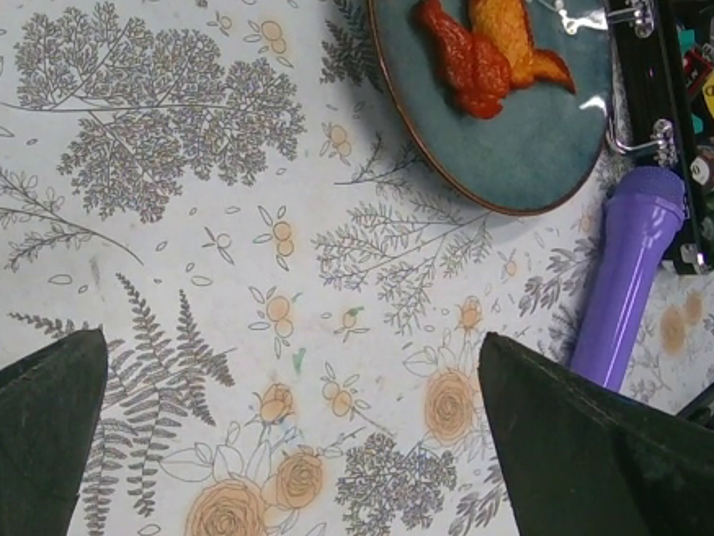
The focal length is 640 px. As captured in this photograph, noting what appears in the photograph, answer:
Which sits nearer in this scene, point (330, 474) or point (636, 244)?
point (330, 474)

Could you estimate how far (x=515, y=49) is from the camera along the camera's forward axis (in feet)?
1.228

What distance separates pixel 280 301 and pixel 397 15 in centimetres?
16.3

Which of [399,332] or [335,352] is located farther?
[399,332]

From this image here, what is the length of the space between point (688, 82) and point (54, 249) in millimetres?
493

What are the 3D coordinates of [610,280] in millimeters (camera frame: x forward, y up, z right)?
(441, -8, 167)

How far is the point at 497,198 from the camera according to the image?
0.363m

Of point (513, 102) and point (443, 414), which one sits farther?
point (513, 102)

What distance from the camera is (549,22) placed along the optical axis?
42.5 cm

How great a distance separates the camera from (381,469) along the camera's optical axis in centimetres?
33.6

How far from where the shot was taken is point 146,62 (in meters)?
0.263

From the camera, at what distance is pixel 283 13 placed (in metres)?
0.308

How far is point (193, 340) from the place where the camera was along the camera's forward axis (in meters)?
0.272

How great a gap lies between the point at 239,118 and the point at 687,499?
0.829 ft

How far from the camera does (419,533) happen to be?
0.352 m

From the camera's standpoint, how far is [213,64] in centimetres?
28.3

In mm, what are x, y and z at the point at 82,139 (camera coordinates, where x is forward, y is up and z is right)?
(245, 51, -109)

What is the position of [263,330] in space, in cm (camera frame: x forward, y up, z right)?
(29.4, -2.9, -4.3)

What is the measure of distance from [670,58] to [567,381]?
1.441 ft

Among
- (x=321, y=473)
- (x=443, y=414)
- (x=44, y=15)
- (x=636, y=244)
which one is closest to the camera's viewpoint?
(x=44, y=15)

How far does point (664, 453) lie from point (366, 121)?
10.91 inches

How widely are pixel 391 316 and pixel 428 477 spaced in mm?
94

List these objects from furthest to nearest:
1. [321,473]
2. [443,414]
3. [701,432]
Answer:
1. [443,414]
2. [321,473]
3. [701,432]
